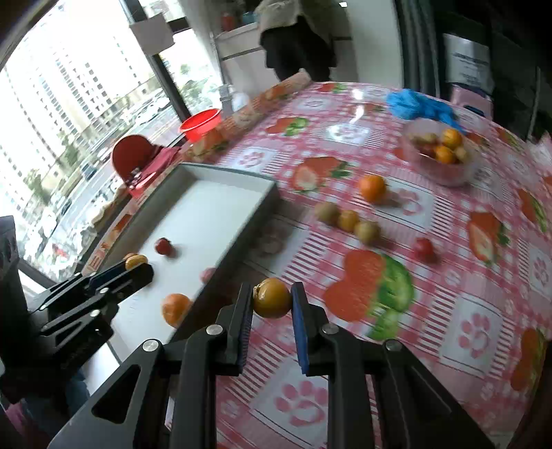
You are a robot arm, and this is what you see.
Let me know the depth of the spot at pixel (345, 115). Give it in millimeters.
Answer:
361
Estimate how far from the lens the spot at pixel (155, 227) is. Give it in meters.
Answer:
0.311
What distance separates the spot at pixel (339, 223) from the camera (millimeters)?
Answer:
217
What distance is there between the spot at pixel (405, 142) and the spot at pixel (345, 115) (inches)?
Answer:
7.4
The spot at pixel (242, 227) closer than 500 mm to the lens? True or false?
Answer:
True
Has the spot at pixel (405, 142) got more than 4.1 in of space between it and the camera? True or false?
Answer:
True
